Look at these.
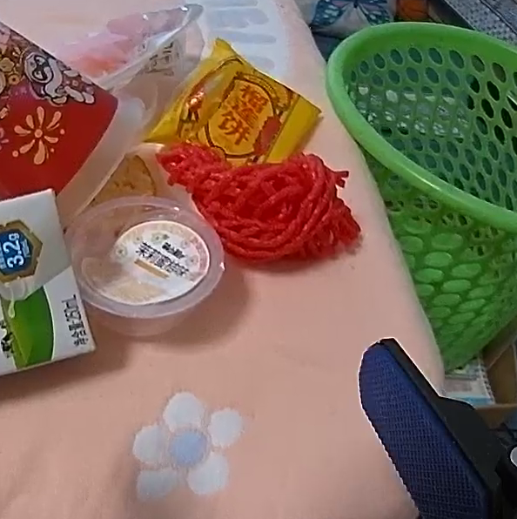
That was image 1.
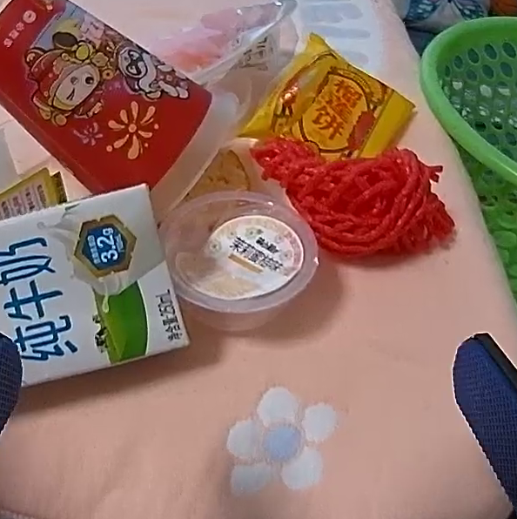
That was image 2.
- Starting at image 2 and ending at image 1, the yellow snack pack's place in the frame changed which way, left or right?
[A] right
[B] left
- [B] left
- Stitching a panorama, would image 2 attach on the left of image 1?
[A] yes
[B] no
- [A] yes
